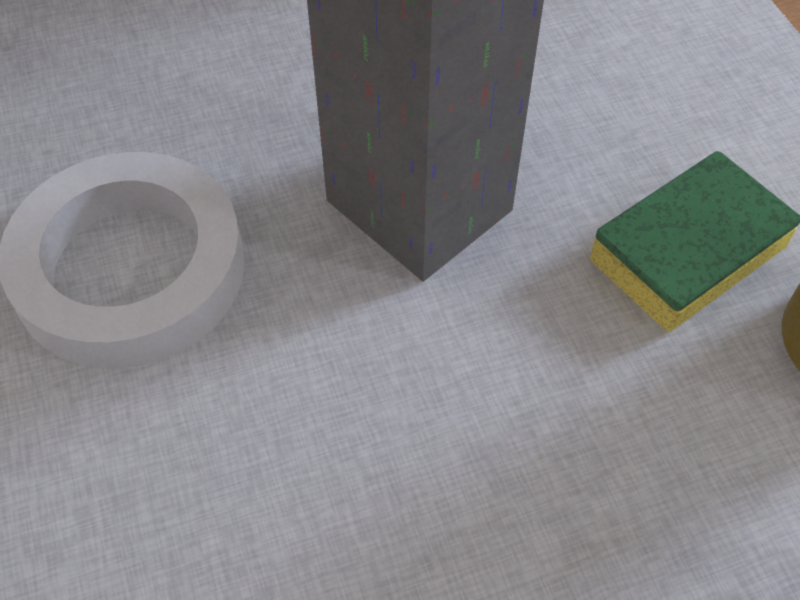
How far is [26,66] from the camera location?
0.581 meters

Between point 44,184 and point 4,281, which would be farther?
point 44,184

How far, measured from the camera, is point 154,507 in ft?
1.416

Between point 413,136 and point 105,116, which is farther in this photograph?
point 105,116

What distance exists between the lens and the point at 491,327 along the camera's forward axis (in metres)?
0.482

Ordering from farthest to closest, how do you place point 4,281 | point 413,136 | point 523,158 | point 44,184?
point 523,158 > point 44,184 > point 4,281 > point 413,136

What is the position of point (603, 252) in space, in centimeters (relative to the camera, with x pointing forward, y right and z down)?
(48.7, 10.0, -2.3)

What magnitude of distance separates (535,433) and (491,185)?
0.121 metres

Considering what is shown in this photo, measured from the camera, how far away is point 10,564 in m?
0.418

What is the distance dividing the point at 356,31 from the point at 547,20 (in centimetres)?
23.7

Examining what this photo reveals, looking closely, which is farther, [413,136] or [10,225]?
[10,225]

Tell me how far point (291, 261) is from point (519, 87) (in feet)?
0.478

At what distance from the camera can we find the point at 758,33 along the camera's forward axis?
59.6 centimetres

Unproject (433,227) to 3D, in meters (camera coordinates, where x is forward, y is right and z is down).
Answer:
(0.465, 0.016, -0.034)

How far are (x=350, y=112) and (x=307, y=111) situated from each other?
0.122m

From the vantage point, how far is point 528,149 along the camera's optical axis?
54.5cm

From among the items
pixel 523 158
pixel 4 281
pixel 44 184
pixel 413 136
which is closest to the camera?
pixel 413 136

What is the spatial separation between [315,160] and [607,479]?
0.757 feet

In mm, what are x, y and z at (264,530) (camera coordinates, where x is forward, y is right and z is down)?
(426, -58, 99)

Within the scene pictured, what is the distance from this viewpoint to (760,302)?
0.490 meters

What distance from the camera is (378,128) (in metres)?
0.435

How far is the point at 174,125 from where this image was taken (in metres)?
0.555

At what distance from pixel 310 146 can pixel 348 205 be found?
0.190 ft
